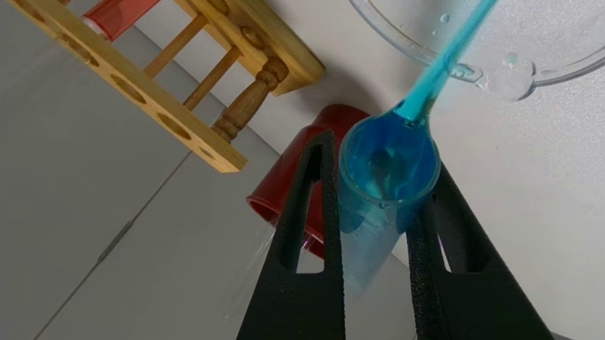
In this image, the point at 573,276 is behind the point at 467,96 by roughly 9cm.
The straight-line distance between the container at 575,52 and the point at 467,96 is 10cm.
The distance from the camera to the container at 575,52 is 11cm.
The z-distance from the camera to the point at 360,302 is 55cm.
